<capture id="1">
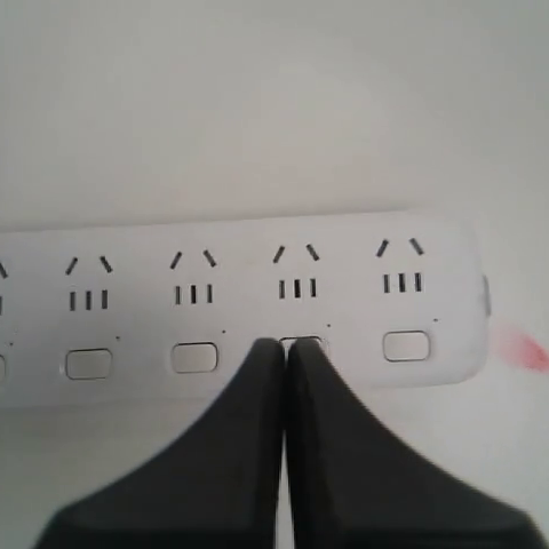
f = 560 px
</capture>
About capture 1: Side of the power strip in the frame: left.
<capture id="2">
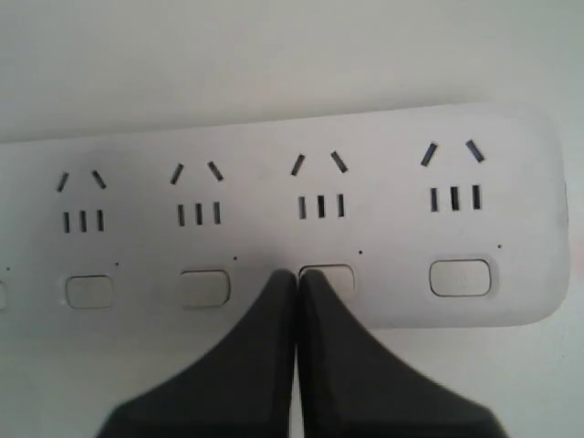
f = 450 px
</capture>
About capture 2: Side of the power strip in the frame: right.
